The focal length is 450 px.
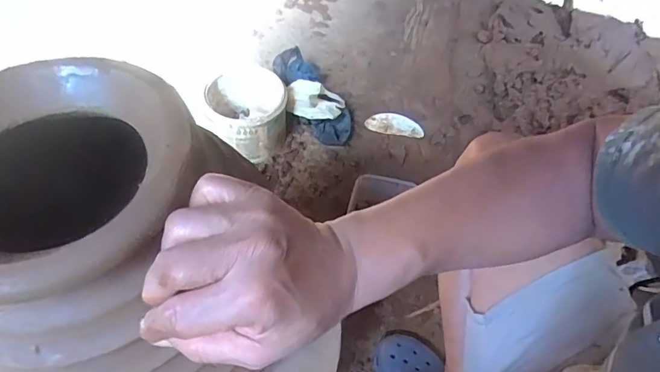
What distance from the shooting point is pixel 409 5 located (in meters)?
1.390

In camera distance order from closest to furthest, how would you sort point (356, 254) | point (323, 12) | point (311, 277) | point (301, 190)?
point (311, 277)
point (356, 254)
point (301, 190)
point (323, 12)

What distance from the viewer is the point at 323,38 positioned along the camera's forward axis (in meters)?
1.289

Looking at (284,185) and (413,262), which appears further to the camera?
(284,185)

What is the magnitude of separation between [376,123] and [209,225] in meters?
0.869

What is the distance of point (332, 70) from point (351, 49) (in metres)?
0.120

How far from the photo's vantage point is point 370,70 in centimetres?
118.6

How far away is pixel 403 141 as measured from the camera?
1.066 metres

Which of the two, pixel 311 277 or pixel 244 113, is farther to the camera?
pixel 244 113

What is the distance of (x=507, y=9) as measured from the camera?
119.5 centimetres

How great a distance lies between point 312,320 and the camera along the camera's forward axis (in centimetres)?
25.7

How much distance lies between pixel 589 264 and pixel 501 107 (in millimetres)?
573

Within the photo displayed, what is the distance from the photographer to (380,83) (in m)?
1.169

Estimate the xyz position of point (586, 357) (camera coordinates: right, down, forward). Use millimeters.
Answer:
(269, 179, 472)

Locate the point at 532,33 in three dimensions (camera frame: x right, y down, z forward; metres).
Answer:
(0.521, -0.392, 1.160)

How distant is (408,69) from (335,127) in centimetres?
29.8

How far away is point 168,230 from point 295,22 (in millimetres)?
1163

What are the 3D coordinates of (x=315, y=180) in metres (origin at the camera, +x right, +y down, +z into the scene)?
(-0.033, -0.013, 0.991)

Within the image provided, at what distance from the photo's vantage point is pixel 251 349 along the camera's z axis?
25.9 cm

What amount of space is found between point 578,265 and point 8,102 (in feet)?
1.833

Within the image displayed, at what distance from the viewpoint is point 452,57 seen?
1204mm

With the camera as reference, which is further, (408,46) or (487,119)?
(408,46)

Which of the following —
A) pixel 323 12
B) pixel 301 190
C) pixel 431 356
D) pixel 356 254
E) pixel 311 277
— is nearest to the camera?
pixel 311 277
